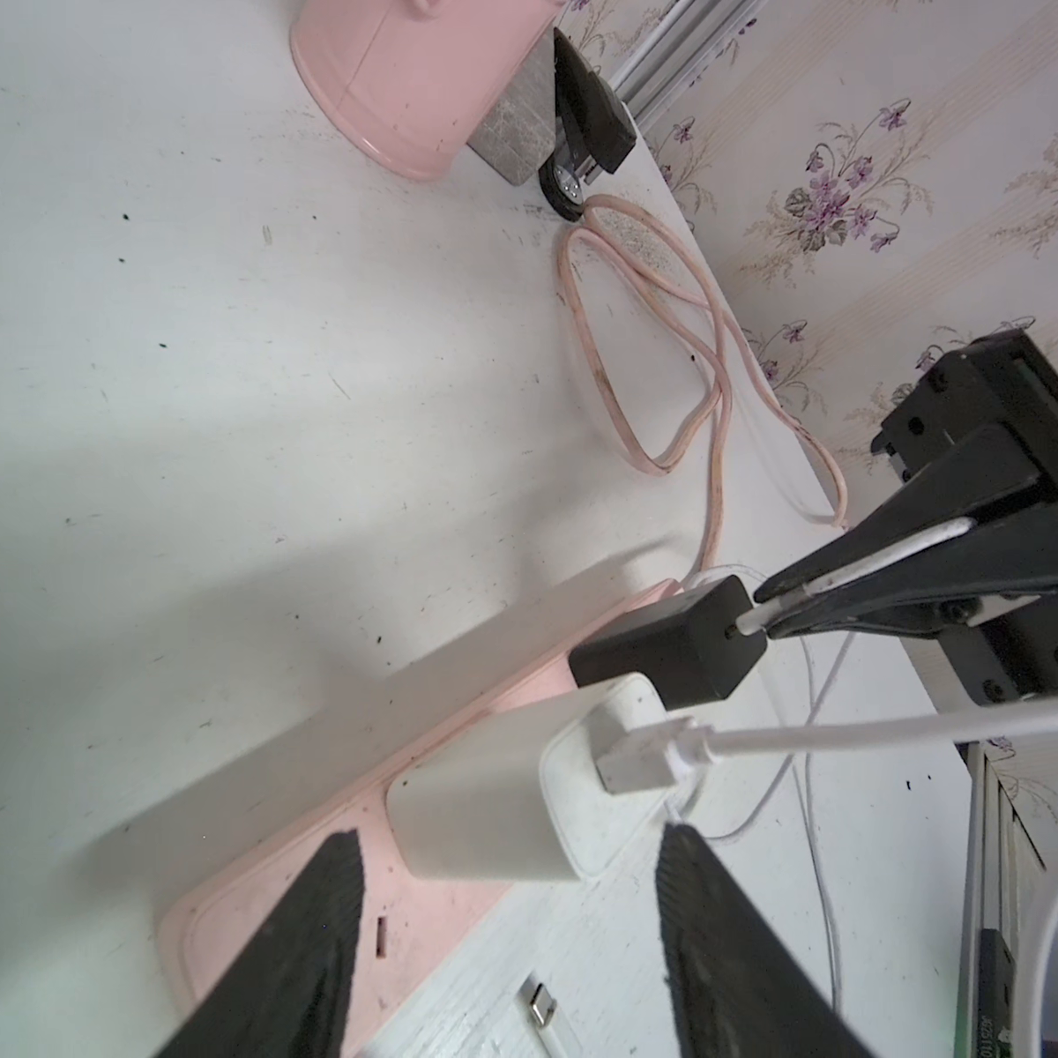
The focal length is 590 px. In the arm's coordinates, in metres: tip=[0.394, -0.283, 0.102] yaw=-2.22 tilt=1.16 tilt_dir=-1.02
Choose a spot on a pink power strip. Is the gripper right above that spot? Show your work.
Pink power strip: at (417, 916)
Going straight down, the gripper lands at: (293, 881)
Error right in the picture ≈ 0.022 m
Error up in the picture ≈ -0.007 m
Picture right, in the arm's axes = (cos(yaw), sin(yaw)) = (cos(-2.22), sin(-2.22)) = (-0.605, -0.797)
Picture up, in the arm's axes = (-sin(yaw), cos(yaw)) = (0.797, -0.605)
Move = error right * picture right + error up * picture up = 0.022 * (-0.605, -0.797) + (-0.007) * (0.797, -0.605) = (-0.019, -0.013) m
Target = tip + move = (0.394, -0.283) + (-0.019, -0.013) = (0.375, -0.296) m
Length of the move = sqrt((-0.019)^2 + (-0.013)^2) = 0.023 m
Lined up (within 0.02 m)? 0.023 >= 0.02, so no
